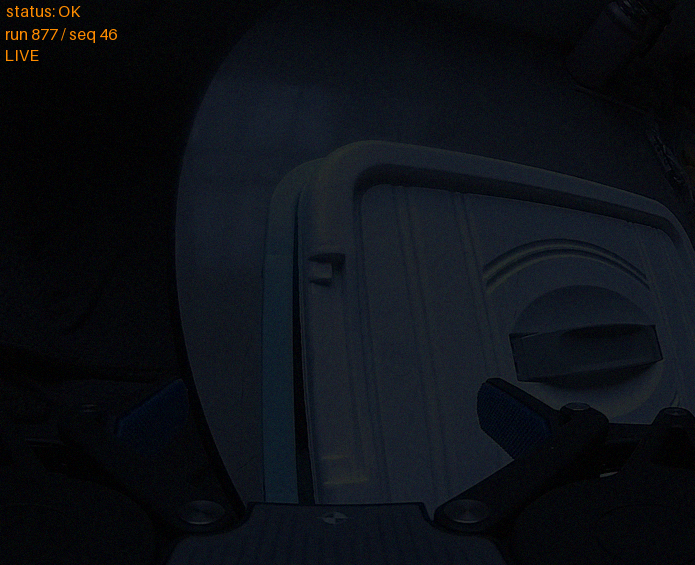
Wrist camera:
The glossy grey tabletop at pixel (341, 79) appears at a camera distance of 50.9 centimeters.
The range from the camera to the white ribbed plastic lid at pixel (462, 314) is 20.5 centimeters.
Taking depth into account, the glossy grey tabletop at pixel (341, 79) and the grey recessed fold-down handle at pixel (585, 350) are 42.8 centimeters apart.
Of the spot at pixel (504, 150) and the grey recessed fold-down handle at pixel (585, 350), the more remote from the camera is the spot at pixel (504, 150).
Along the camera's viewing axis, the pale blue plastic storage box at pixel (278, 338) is 18.2 centimeters out.
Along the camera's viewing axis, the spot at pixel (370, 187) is 22.0 centimeters out.
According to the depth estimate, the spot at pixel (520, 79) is 62.0 centimeters from the camera.
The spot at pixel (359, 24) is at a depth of 56.9 centimeters.
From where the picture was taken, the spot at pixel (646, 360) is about 22.8 centimeters away.
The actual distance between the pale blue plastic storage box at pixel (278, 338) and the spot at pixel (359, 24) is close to 54.9 centimeters.
